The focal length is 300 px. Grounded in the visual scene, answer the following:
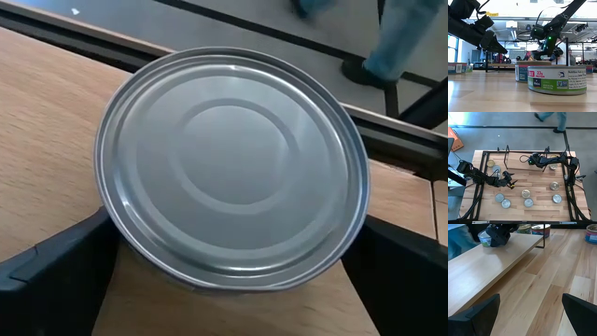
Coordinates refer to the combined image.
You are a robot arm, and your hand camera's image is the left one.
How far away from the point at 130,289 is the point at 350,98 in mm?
1716

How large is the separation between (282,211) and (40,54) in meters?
0.12

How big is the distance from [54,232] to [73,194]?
1.4 cm

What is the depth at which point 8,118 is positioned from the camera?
11.0cm

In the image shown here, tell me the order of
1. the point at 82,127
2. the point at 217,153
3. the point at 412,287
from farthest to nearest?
the point at 82,127
the point at 217,153
the point at 412,287

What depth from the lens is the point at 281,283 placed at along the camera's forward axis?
8.2 cm

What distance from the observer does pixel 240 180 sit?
9.3 centimetres

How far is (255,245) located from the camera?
0.09 meters

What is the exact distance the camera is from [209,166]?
3.67 inches

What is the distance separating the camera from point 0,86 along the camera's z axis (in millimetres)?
115

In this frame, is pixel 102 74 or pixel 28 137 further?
pixel 102 74

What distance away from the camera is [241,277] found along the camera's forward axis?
0.273 feet

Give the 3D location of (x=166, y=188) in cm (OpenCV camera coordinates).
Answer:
(-1.7, 0.6, 8.9)

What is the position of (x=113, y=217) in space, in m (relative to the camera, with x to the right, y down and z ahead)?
(-0.030, 0.014, 0.080)

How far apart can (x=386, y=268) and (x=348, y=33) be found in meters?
2.08

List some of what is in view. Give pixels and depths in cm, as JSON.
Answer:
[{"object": "silver-topped tin", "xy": [232, 168], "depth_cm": 9.4}]

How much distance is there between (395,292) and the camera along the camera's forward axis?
0.263ft

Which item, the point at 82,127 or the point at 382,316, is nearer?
the point at 382,316
